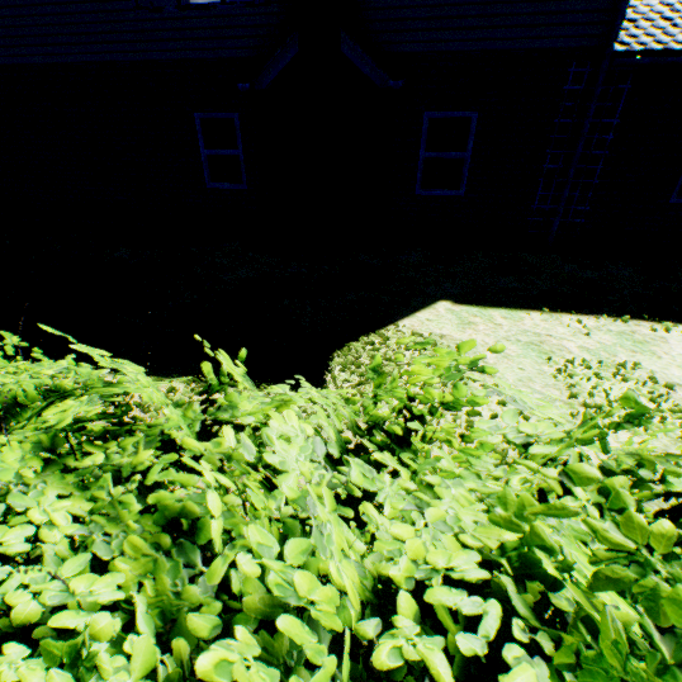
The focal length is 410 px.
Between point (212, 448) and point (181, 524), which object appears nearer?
point (212, 448)

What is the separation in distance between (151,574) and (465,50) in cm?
938

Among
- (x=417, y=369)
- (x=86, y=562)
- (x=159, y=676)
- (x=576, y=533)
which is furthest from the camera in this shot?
(x=417, y=369)

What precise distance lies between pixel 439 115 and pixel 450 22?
4.80 feet

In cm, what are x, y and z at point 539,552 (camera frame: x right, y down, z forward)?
(55, 59, 115)

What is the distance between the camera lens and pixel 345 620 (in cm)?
113

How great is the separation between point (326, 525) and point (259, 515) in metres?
0.31

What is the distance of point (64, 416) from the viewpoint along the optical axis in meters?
1.68

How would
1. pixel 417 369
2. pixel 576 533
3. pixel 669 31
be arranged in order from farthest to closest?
1. pixel 669 31
2. pixel 417 369
3. pixel 576 533

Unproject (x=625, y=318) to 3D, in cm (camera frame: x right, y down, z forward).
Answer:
(448, -33, 668)

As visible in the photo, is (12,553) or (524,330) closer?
(12,553)

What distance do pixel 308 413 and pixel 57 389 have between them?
2.93 metres

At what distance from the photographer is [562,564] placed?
3.65 ft

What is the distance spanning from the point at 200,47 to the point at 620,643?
10.6 metres

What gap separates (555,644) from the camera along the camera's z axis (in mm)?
1035

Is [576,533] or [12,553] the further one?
[576,533]

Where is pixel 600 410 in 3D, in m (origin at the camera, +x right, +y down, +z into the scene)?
(3.05, 0.83, 4.95)

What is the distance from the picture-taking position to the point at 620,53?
733cm

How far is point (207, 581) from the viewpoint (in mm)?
1209

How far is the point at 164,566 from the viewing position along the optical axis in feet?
4.19

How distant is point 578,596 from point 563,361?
17.6 ft

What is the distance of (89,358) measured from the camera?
19.1ft

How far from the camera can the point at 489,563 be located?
1.77 m
